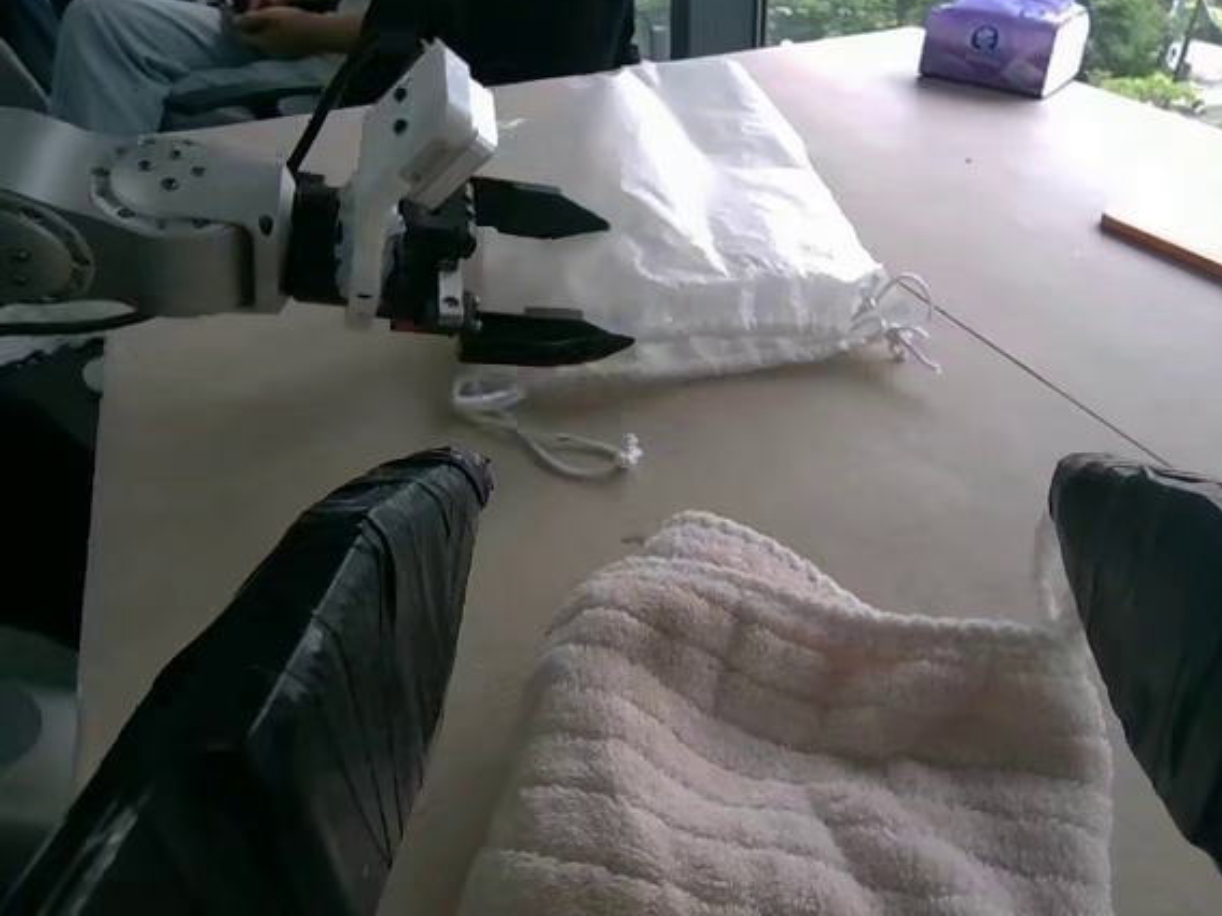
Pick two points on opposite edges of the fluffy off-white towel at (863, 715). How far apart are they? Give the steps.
True size ≈ 13.2 cm
Endpoints: (531, 715), (1100, 715)
Size in the image = 1100 - 531 = 569 px
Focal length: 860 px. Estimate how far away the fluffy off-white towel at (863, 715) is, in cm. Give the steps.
Distance from the camera = focal length × true size / size in the image = 860 × 13.2 / 569 = 20.0 cm
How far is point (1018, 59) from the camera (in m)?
0.685
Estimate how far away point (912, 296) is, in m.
0.427
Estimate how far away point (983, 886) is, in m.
0.172
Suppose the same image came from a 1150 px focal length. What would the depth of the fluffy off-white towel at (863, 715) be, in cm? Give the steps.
Distance from the camera = focal length × true size / size in the image = 1150 × 13.2 / 569 = 26.7 cm
